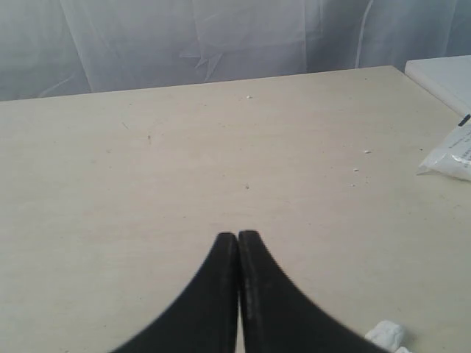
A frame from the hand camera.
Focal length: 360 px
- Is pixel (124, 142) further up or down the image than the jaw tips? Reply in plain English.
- Pixel (124, 142) is further up in the image.
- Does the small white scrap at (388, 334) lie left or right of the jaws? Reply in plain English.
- The small white scrap at (388, 334) is positioned to the gripper's right.
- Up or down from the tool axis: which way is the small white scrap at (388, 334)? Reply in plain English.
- In the gripper's frame, pointing straight at the small white scrap at (388, 334) requires the gripper to move down.
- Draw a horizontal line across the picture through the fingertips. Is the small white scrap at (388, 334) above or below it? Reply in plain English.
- The small white scrap at (388, 334) appears below the fingertips in the picture.
